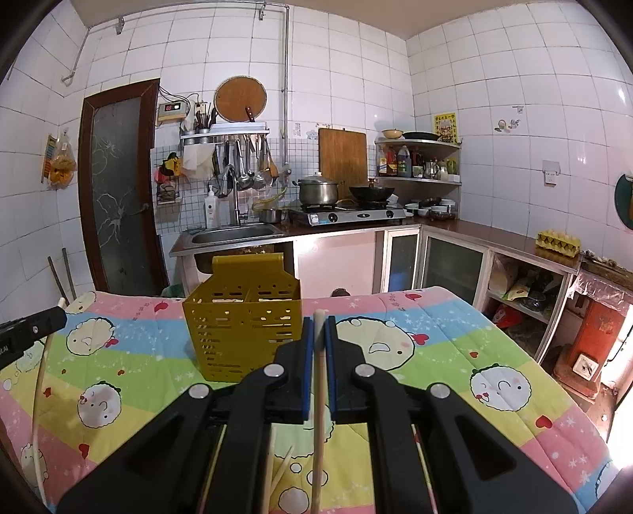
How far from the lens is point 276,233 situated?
1.256 metres

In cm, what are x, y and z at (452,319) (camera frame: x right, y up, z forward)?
(26.1, -11.7, 41.1)

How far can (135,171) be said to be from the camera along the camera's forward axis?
123.6 centimetres

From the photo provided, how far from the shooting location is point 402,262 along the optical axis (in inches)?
63.47

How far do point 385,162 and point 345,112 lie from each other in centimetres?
55.1

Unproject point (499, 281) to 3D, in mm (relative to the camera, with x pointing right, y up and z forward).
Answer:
(1054, -127, 1125)

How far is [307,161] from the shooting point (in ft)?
5.646

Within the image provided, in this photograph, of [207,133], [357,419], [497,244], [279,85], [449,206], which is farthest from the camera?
[449,206]

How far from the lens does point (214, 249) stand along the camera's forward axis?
105.2cm

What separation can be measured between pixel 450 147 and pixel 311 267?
1.562m

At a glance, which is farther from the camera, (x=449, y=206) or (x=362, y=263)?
(x=449, y=206)

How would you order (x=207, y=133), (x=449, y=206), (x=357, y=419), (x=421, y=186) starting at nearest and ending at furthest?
(x=357, y=419) → (x=207, y=133) → (x=449, y=206) → (x=421, y=186)

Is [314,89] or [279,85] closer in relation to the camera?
[279,85]

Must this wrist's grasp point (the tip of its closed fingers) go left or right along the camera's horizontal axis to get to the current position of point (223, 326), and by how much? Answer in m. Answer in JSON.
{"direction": "left", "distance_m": 0.119}

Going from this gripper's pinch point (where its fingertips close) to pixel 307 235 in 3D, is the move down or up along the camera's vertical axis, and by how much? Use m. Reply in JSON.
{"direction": "up", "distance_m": 0.156}

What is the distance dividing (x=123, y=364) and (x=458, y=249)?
1.611 metres

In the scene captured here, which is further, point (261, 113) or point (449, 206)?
point (449, 206)

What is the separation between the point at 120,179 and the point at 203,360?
5.420 ft

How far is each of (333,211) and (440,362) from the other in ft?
3.818

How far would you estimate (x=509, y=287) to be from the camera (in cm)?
111.1

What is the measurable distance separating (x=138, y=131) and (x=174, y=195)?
0.612 metres

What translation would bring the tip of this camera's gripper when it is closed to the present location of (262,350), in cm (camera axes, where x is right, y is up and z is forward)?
(-7.1, -8.0, 16.5)

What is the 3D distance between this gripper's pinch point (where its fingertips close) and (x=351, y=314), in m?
0.354

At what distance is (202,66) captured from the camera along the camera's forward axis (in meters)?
1.178

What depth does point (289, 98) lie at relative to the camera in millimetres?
1509

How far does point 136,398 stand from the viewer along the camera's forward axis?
9.32 inches

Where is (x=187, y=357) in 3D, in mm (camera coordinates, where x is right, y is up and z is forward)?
(-217, -164, 341)
